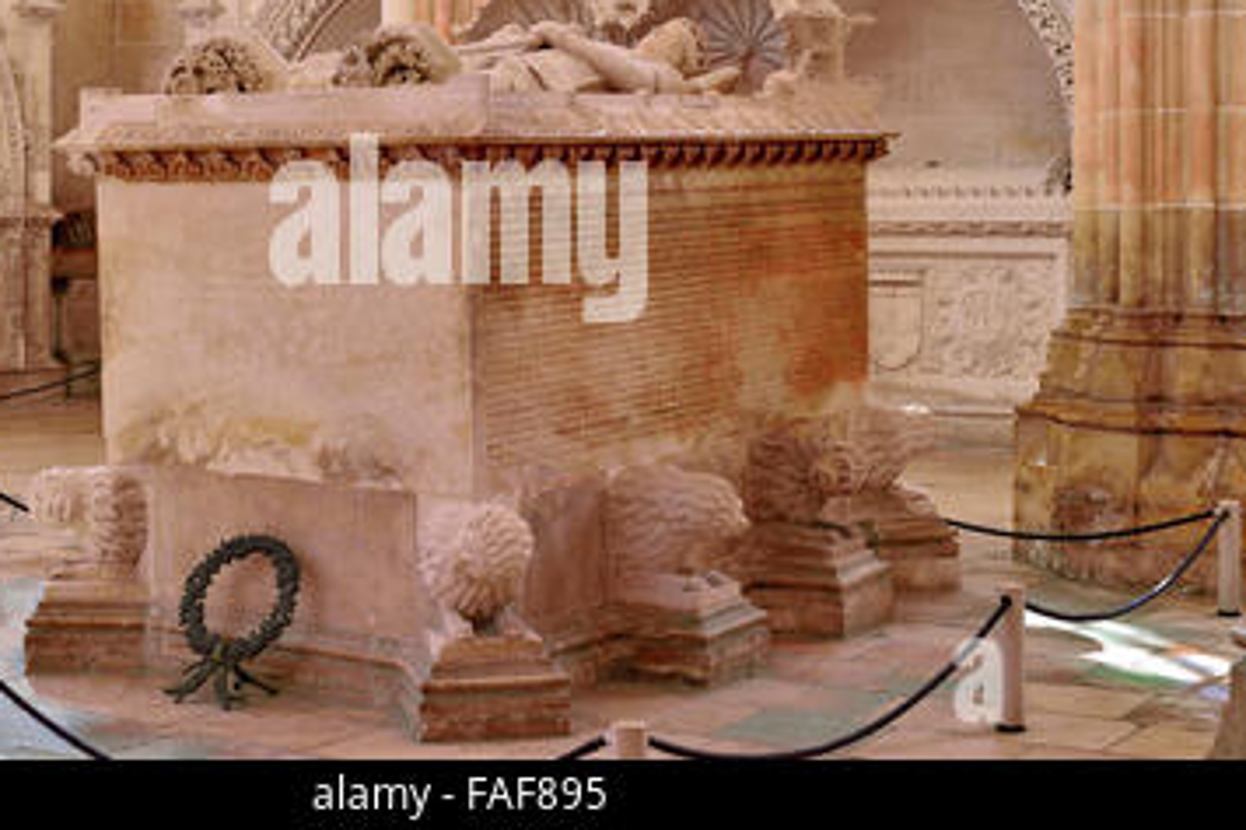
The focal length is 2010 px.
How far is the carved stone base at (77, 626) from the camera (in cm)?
571.5
